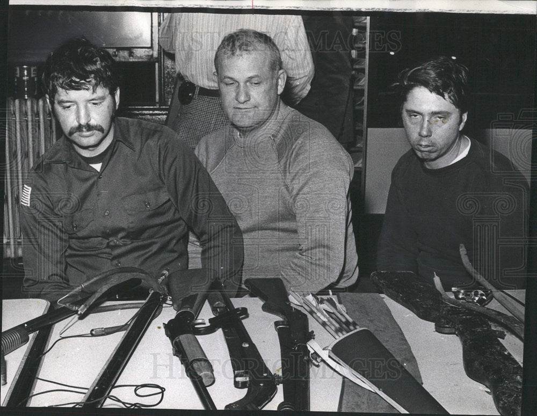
the striped shirt at [210, 35] camera range: 9.9 ft
